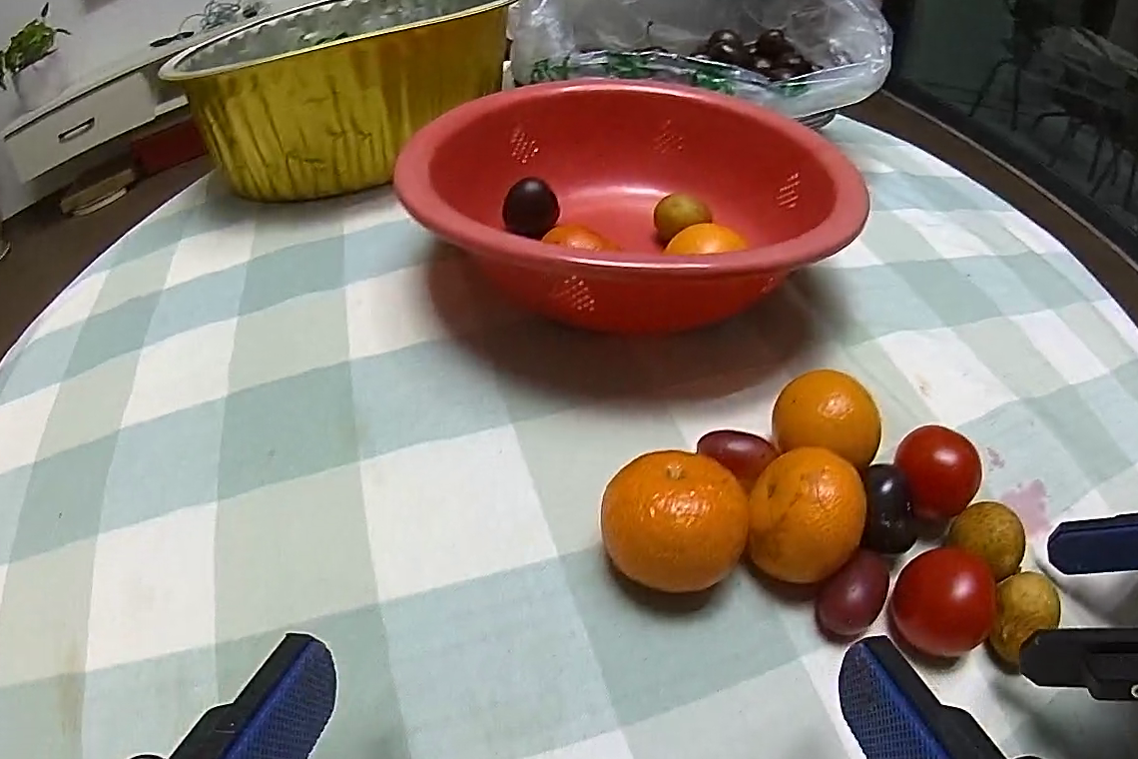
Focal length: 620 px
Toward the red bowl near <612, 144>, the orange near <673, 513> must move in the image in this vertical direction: up.
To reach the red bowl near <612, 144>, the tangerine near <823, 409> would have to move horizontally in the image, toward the left.
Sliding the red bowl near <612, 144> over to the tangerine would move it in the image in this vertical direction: down.
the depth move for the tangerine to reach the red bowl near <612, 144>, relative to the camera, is farther
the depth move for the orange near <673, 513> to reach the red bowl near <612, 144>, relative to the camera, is farther
